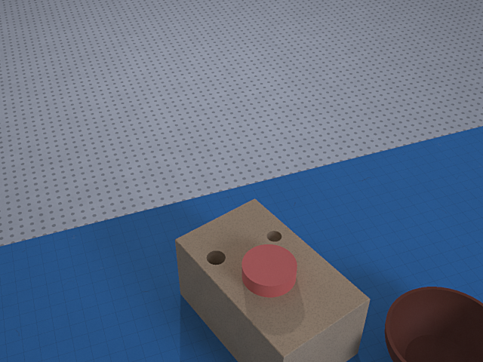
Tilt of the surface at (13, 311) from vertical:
90°
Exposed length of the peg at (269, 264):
1.2 centimetres
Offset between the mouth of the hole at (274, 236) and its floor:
0.8 centimetres
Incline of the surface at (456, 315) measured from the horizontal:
61°
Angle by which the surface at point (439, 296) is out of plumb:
8°
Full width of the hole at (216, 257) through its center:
1.4 centimetres
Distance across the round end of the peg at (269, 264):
3.9 centimetres
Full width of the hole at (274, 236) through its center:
1.2 centimetres
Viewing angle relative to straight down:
49°
